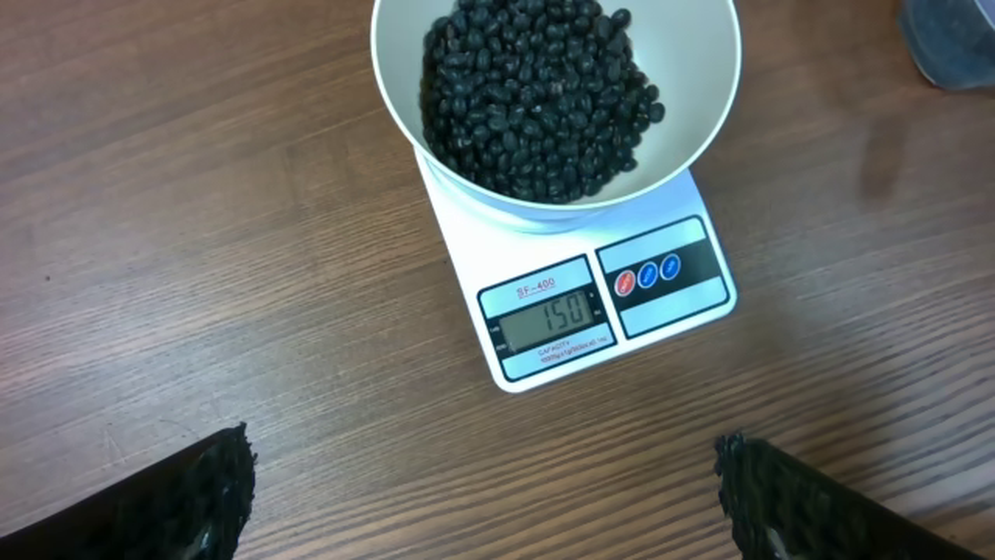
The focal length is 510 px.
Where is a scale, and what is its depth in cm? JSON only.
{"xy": [585, 288], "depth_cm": 29.1}
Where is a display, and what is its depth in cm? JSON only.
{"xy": [534, 325], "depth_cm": 28.8}
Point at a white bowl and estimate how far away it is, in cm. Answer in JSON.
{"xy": [681, 30], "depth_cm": 26.2}
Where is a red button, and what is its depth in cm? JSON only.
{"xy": [627, 279], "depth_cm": 29.3}
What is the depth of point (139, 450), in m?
0.288
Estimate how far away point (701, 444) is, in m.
0.297
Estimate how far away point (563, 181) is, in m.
0.270
